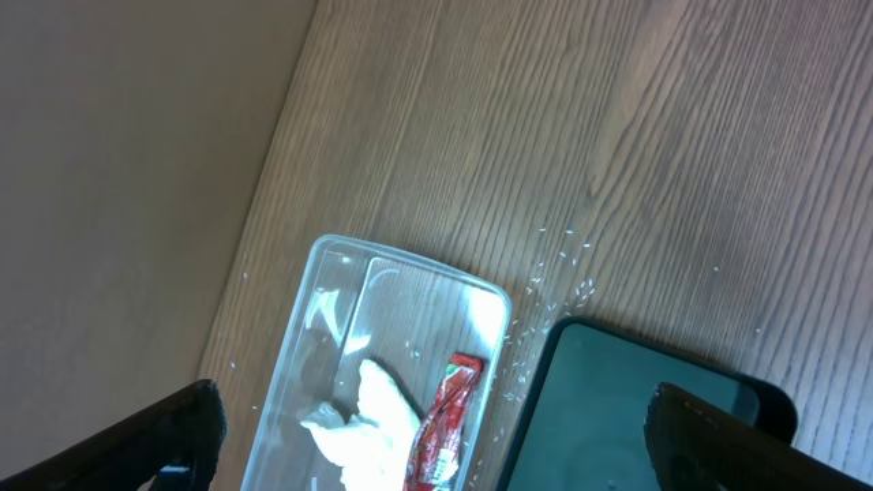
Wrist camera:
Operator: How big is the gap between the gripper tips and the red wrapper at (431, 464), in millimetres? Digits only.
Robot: 354
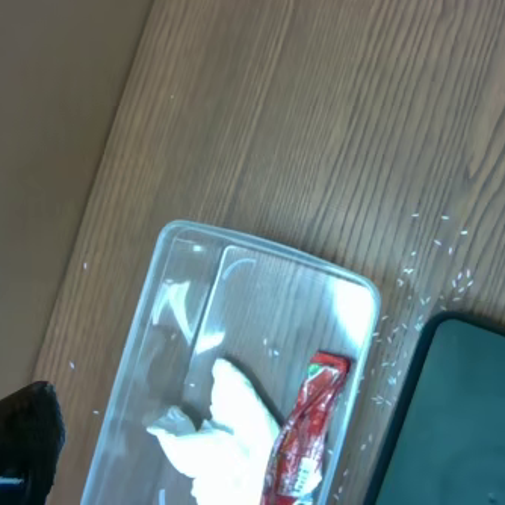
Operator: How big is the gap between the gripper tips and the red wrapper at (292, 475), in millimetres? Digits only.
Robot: 355
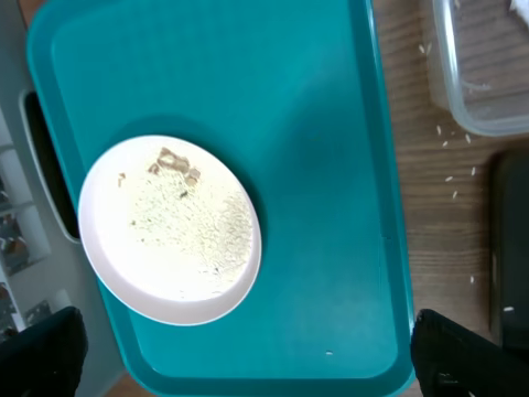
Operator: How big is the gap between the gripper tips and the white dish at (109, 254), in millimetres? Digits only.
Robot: 311
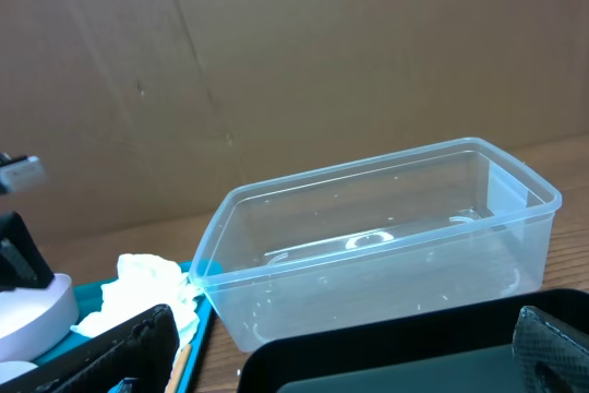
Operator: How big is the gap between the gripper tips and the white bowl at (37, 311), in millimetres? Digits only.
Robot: 431
